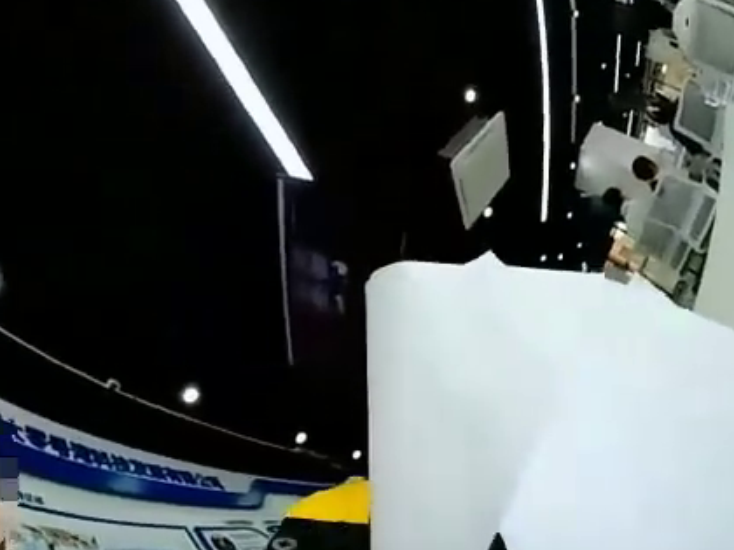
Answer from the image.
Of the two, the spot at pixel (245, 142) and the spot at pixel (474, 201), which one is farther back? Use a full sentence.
Comparing the spot at pixel (474, 201) and the spot at pixel (245, 142), the more distant object is the spot at pixel (474, 201).
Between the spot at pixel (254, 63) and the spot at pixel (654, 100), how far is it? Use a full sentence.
Measured in 3D, the distance from the spot at pixel (654, 100) to the spot at pixel (254, 63) is 2.79m.
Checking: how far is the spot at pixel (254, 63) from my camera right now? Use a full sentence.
Along the camera's viewing axis, the spot at pixel (254, 63) is 1.90m out.
